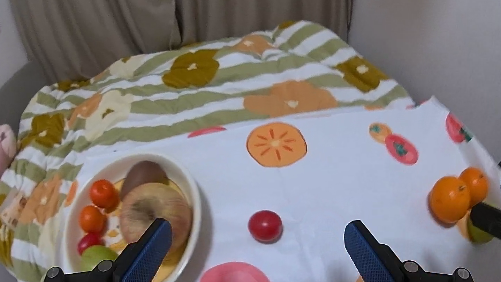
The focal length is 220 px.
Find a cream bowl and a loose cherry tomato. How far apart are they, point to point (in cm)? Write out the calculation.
Cream bowl: at (194, 191), depth: about 21.4 cm
Loose cherry tomato: at (265, 226), depth: about 19.8 cm
Offset in the image plane: about 7.8 cm
Depth offset = 21.4 - 19.8 = 1.6 cm
Total distance = sqrt(offset in the image plane^2 + depth offset^2) = sqrt(7.8^2 + 1.6^2) = 8.0 cm
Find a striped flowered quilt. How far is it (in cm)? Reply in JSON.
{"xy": [198, 93], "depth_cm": 71.5}
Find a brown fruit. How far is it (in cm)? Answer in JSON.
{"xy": [145, 173], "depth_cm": 22.7}
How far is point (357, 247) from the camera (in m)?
0.091
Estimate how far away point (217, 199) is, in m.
0.245
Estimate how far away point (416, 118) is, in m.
0.322
